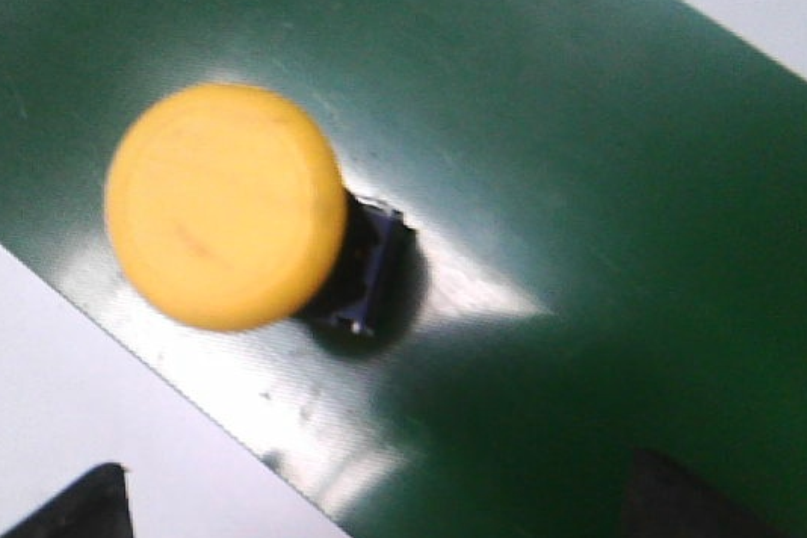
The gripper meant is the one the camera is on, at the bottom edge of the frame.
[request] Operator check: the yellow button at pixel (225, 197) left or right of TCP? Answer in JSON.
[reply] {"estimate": "left"}
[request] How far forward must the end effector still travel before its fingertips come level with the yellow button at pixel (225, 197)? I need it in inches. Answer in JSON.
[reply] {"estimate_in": 0.4}
